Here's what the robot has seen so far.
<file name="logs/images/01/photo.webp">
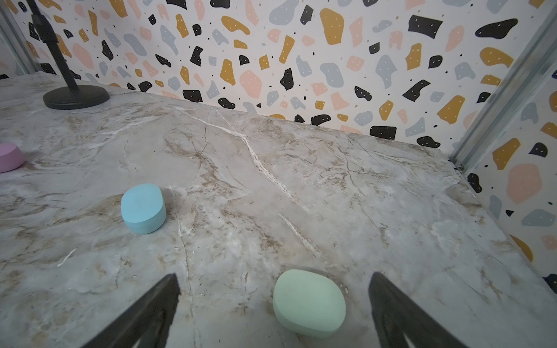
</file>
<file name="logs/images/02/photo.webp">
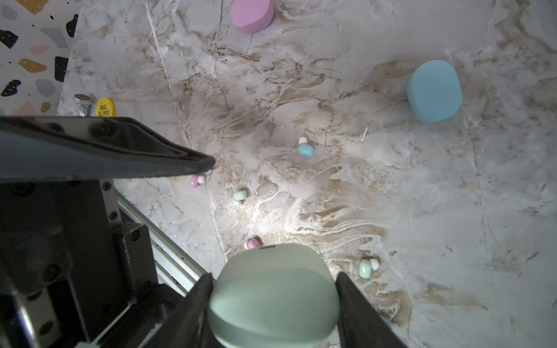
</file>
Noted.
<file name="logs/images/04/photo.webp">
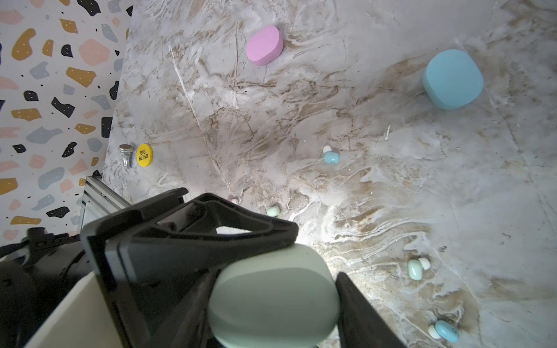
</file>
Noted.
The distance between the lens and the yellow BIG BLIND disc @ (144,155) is 44.9 cm.
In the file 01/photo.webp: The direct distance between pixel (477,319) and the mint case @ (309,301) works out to 16.3 cm.
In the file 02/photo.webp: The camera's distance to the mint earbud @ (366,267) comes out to 24.6 cm.
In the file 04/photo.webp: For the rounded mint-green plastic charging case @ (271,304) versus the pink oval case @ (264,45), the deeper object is the pink oval case.
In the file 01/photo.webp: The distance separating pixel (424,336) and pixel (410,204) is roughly 27.2 cm.
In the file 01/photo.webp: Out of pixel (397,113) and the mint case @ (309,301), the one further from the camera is pixel (397,113).
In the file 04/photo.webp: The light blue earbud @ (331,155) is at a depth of 27.1 cm.
